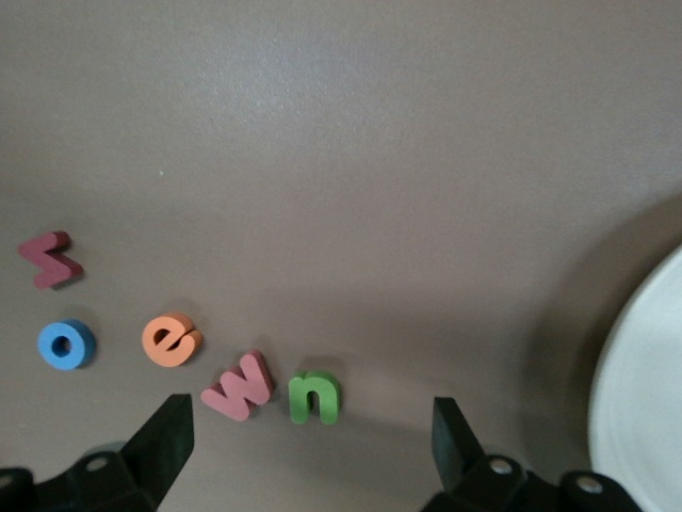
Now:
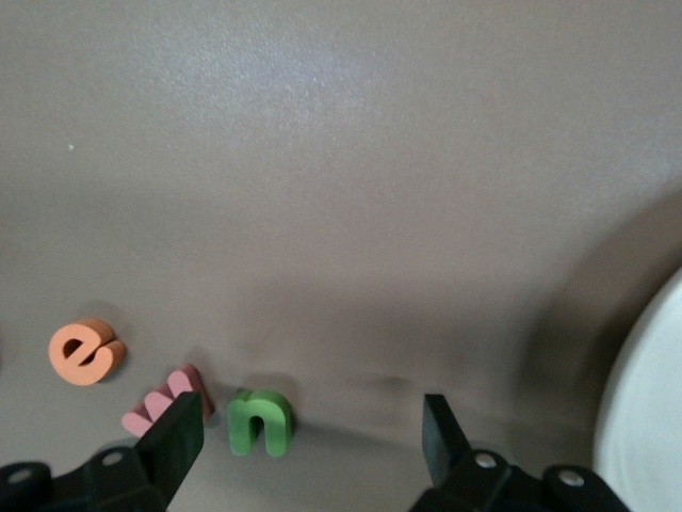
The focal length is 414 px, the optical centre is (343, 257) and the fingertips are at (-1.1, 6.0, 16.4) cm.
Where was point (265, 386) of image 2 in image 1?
[318, 367]
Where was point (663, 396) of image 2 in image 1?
[643, 389]
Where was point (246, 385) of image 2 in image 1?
[303, 366]
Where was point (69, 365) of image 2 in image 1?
[159, 350]
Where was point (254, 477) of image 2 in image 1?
[309, 442]
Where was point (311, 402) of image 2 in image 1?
[354, 382]
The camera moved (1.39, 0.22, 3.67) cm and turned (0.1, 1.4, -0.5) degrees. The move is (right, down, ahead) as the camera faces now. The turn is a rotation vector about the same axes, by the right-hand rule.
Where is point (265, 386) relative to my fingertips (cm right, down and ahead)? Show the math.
Match in image 1: (318, 367)
Lens distortion: small
Without the rotation = (318, 367) rotated by (-0.1, -1.4, 0.5) degrees = (307, 368)
Parallax in x = 307 - 265 = 42 px
Pixels from centre = 307 - 343 = -36 px
Depth = (focal length × move right - pixels from centre × move ahead) / parallax = (414 × 1.39 - (-36) × 3.67) / 42 = (575.46 - (-132.12)) / 42 = 707.58 / 42 = 16.8 cm
Right of the camera = (x - centre x) × depth / focal length = (265 - 343) × 16.8 / 414 = -3.2 cm
Down from the camera = (y - centre y) × depth / focal length = (386 - 257) × 16.8 / 414 = 5.2 cm
Offset = (right, down, depth) - fingertips = (-3.2, 5.2, 16.8) - (-1.1, 6.0, 16.4) = (-2.1, -0.8, 0.4) cm
Between the fingers? maybe
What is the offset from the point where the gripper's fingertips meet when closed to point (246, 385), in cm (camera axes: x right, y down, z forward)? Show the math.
Match in image 1: (303, 366)
Lens distortion: small
Without the rotation = (303, 366) rotated by (-0.1, -1.4, 0.5) degrees = (292, 367)
Parallax in x = 292 - 246 = 46 px
Pixels from centre = 292 - 343 = -51 px
Depth = (focal length × move right - pixels from centre × move ahead) / parallax = (414 × 1.39 - (-51) × 3.67) / 46 = (575.46 - (-187.17)) / 46 = 762.63 / 46 = 16.6 cm
Right of the camera = (x - centre x) × depth / focal length = (246 - 343) × 16.6 / 414 = -3.9 cm
Down from the camera = (y - centre y) × depth / focal length = (385 - 257) × 16.6 / 414 = 5.1 cm
Offset = (right, down, depth) - fingertips = (-3.9, 5.1, 16.6) - (-1.1, 6.0, 16.4) = (-2.8, -0.9, 0.2) cm
Between the fingers? maybe
